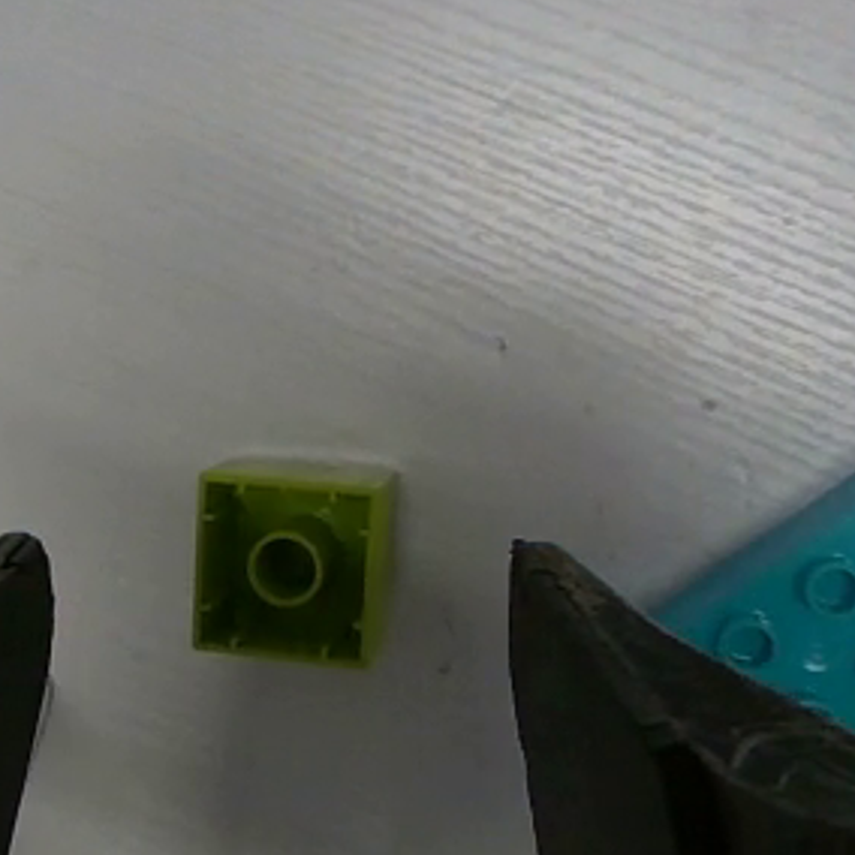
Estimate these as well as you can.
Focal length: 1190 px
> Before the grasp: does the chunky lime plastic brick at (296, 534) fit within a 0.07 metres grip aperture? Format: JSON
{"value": true}
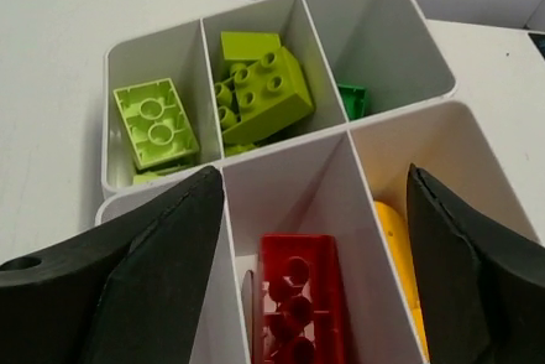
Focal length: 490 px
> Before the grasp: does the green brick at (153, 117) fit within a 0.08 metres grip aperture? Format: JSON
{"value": true}
